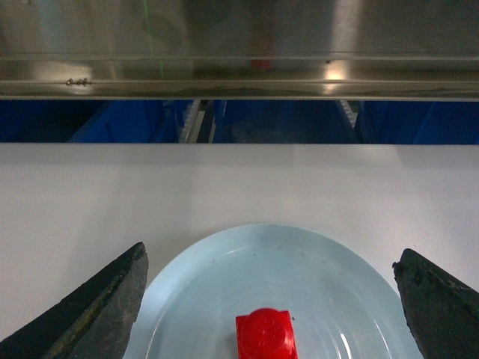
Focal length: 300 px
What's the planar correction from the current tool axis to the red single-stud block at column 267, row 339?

right: 0.1 inches / down: 2.5 inches

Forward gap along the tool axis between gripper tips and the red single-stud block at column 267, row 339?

0.4 inches

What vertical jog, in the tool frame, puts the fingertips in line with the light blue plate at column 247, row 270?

down: 3.7 inches

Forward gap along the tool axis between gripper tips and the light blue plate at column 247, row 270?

3.4 inches

